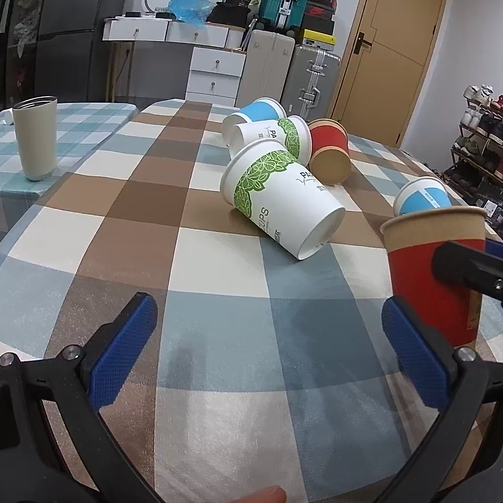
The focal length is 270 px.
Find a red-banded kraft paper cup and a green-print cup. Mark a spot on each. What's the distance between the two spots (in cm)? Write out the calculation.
Red-banded kraft paper cup: pixel (330, 162), depth: about 32.6 cm
Green-print cup: pixel (265, 182), depth: about 19.6 cm
Gap in the image plane: about 9.0 cm
Depth gap = 32.6 - 19.6 = 13.0 cm
Distance = sqrt(gap in the image plane^2 + depth gap^2) = sqrt(9.0^2 + 13.0^2) = 15.8 cm
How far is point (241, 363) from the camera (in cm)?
12.8
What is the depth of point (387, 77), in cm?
222.3
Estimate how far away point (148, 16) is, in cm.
128.6
